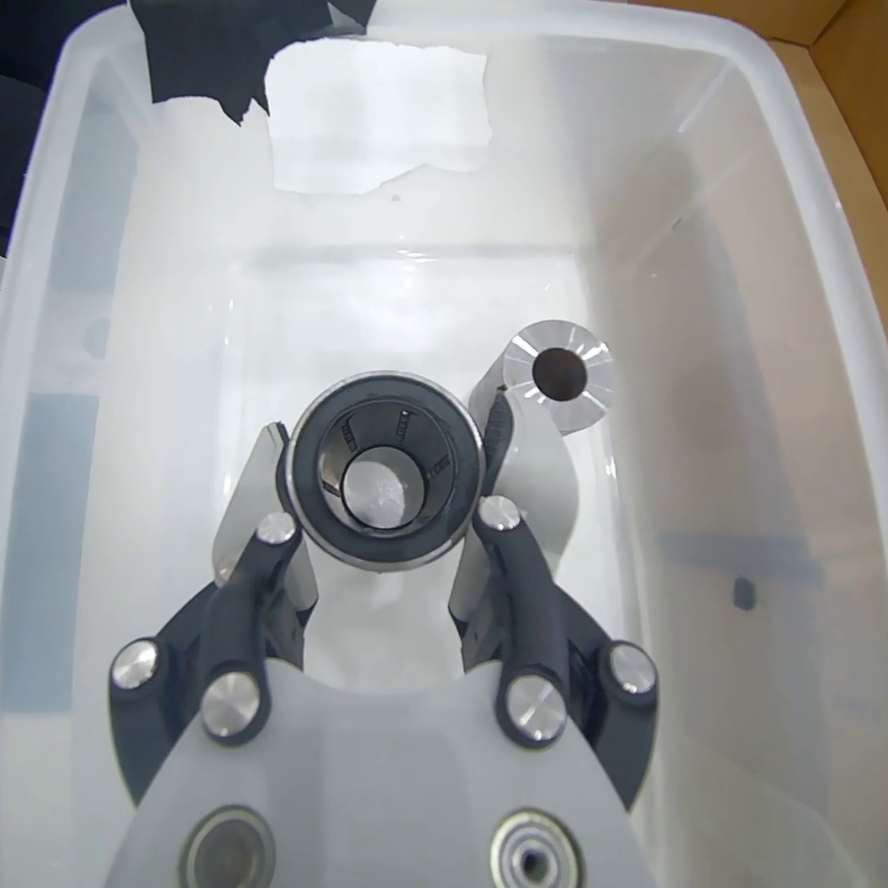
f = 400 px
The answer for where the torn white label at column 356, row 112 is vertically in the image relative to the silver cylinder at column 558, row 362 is up.
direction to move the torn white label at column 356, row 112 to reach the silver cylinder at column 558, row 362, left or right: right
